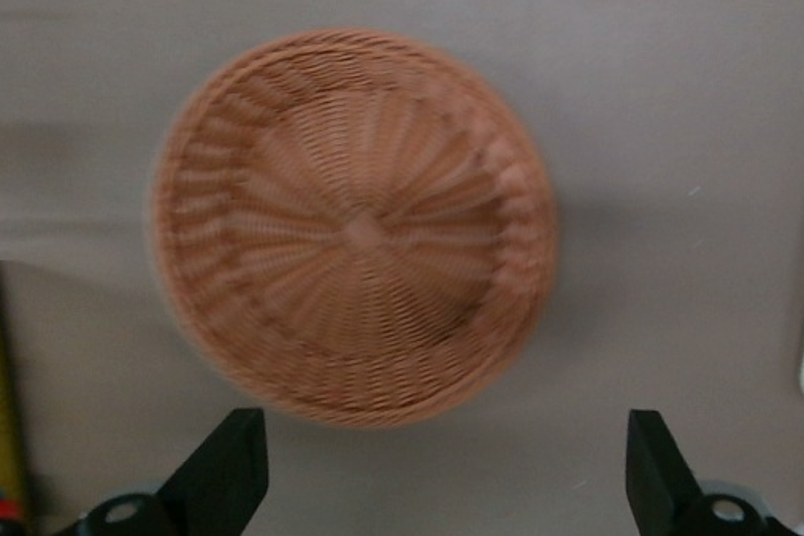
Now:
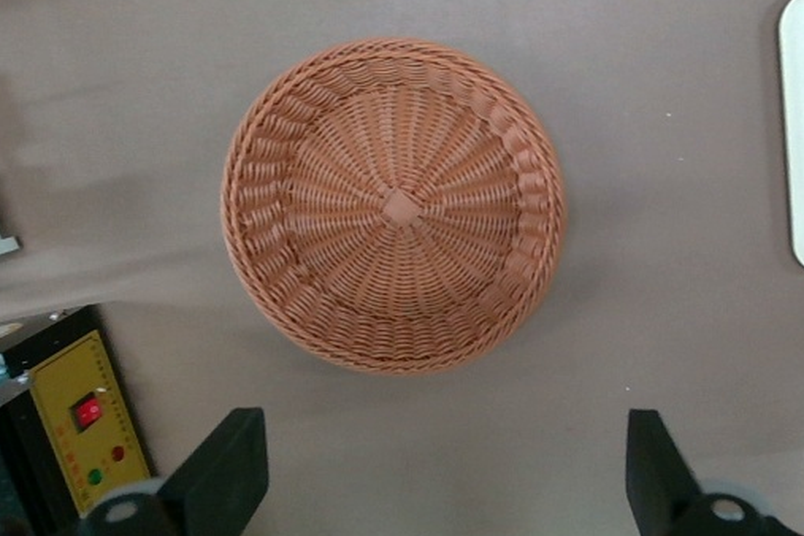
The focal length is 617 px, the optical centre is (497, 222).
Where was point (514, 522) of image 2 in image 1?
out of view
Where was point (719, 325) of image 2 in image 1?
[699, 438]
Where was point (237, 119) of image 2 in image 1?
[198, 87]
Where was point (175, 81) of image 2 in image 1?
[136, 28]
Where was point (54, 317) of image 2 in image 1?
out of view
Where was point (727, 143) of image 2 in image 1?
[754, 236]
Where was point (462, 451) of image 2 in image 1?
[379, 512]
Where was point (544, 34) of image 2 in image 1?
[572, 67]
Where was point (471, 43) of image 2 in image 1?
[486, 59]
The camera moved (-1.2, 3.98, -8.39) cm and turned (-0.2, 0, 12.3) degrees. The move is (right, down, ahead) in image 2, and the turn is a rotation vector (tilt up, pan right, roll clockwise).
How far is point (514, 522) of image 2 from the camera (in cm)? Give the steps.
In image 1: out of view, so can't triangulate
Estimated depth ~ 65.7 cm
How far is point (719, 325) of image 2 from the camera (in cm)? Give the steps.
In image 1: (699, 438)
Lens distortion: small
With the camera's turn undone = (699, 438) rotated by (0.2, 0, -12.3) degrees = (740, 388)
Shift in y = 388 - 325 = 63 px
Pixels from centre = 388 - 222 = 166 px
Depth = (focal length * move down - pixels from centre * move ahead) / shift = (617 * 3.98 - 166 * (-8.39)) / 63 = (2455.66 - (-1392.74)) / 63 = 3848.4 / 63 = 61.1 cm
